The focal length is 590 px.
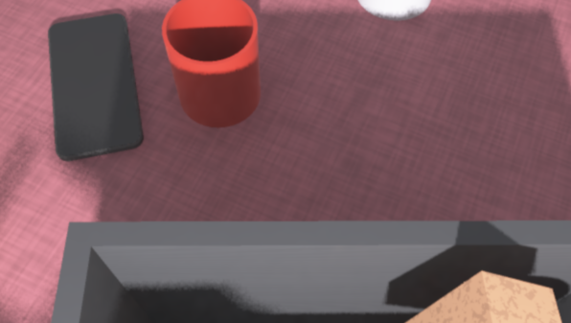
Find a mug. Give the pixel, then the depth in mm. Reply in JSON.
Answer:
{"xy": [214, 39], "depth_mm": 522}

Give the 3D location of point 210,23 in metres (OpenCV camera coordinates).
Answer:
(-0.064, -0.118, 0.504)

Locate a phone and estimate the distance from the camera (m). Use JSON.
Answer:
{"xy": [93, 87], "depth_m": 0.528}

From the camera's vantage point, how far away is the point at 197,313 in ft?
1.320

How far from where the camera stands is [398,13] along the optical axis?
0.572 meters

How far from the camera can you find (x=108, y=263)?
308 mm

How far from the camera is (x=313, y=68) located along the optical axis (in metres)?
0.551

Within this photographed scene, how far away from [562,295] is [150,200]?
314 millimetres

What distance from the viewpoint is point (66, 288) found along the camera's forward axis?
0.275 metres

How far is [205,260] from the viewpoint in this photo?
0.305 meters

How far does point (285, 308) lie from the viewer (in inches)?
15.38

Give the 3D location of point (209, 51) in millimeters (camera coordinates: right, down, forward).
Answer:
(-69, -100, 534)

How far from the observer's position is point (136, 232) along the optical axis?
0.948ft

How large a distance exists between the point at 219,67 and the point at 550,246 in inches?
10.41
